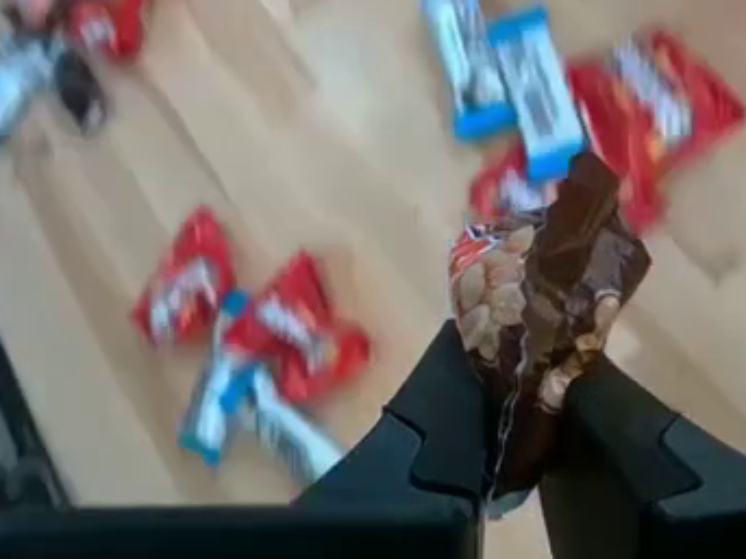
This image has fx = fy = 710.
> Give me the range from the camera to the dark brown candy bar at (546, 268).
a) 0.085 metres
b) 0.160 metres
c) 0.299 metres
a
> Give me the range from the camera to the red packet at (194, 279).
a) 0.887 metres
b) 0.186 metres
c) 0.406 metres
c
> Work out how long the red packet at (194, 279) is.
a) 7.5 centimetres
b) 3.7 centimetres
a
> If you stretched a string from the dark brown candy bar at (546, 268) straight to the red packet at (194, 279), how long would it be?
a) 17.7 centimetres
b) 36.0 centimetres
b
